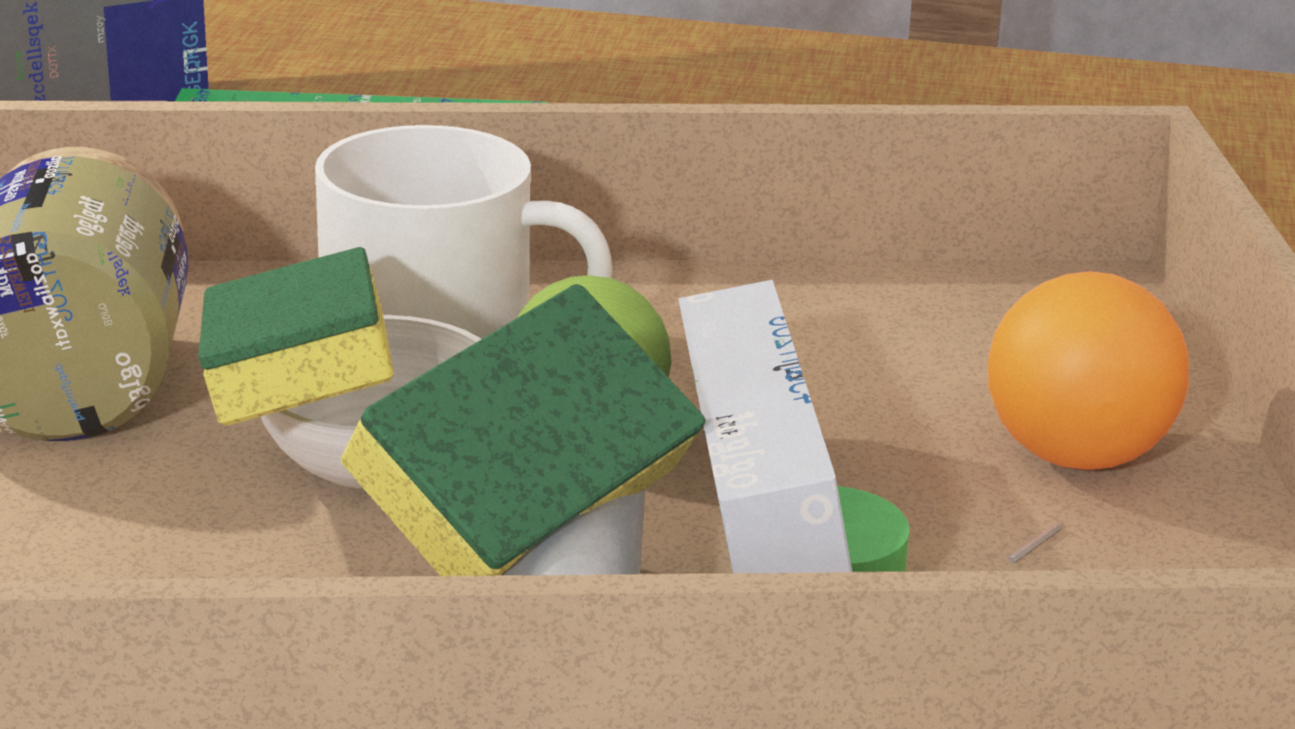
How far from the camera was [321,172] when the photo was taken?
0.97 meters

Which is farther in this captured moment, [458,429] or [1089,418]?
[1089,418]

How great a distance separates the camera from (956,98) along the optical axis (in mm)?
1300

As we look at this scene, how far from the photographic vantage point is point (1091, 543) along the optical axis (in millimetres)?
889

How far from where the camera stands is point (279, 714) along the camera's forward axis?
28.69 inches

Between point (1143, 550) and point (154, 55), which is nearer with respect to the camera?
point (1143, 550)

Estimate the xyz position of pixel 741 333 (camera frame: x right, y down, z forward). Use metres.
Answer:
(0.035, -0.011, 0.890)

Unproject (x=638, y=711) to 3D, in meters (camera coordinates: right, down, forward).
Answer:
(-0.003, 0.106, 0.737)

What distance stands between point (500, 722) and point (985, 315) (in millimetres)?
397

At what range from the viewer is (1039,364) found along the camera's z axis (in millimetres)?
899

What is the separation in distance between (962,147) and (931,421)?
0.17 meters

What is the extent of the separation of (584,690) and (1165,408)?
28.7cm

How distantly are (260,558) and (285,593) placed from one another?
15.4 centimetres

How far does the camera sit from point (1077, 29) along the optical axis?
145.13 inches

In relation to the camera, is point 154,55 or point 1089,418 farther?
point 154,55

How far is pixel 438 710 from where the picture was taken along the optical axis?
2.401ft

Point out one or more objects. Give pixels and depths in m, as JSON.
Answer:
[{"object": "box", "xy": [763, 436], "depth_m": 0.797}]

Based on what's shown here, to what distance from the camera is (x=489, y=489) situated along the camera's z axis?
76.2cm
